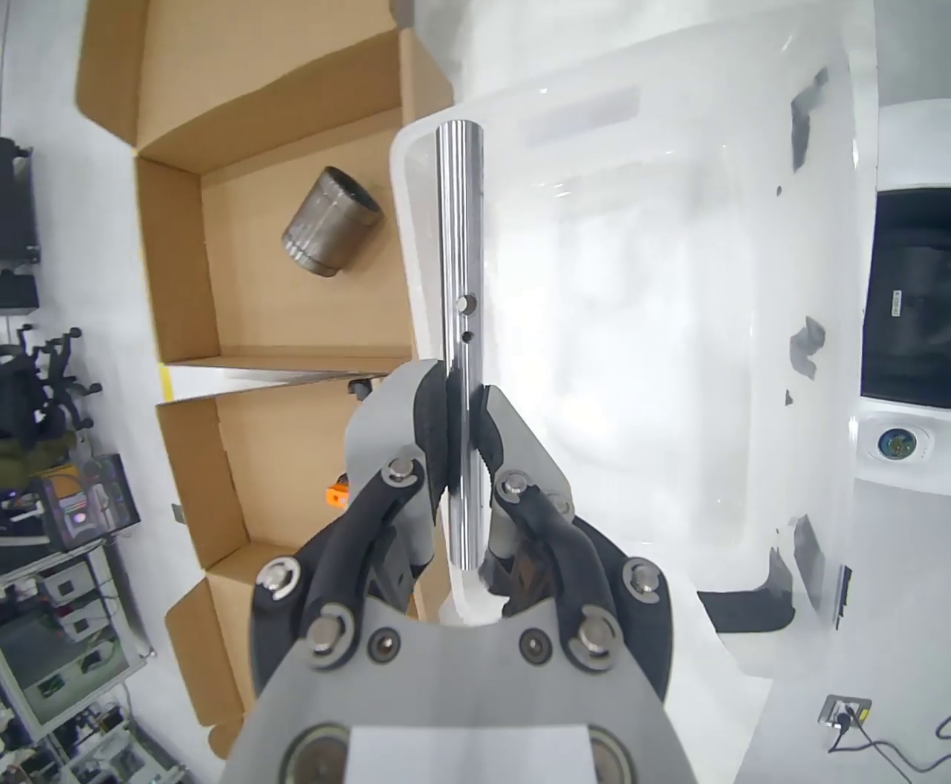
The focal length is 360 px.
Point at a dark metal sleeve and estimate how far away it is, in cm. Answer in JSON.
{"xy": [331, 221], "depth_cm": 26.8}
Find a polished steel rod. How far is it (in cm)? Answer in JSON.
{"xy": [461, 283], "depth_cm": 11.9}
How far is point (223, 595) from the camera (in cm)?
40.2
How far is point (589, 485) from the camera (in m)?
0.276
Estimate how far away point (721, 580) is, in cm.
25.3
